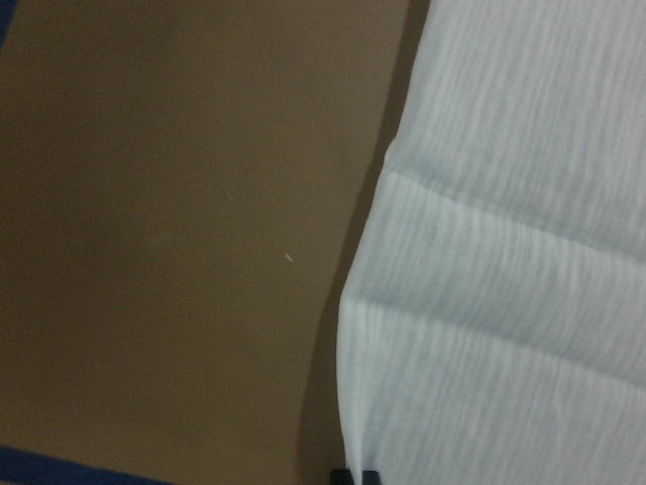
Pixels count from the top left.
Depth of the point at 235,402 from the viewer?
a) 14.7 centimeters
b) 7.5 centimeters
a
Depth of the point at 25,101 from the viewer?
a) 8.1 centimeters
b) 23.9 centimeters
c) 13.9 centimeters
c
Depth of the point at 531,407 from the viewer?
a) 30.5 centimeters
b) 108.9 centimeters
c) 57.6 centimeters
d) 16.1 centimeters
d
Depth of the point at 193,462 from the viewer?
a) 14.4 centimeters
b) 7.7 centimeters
a
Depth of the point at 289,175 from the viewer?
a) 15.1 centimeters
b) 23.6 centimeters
a
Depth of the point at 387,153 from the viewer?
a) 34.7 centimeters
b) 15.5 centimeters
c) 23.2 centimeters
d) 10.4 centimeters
b
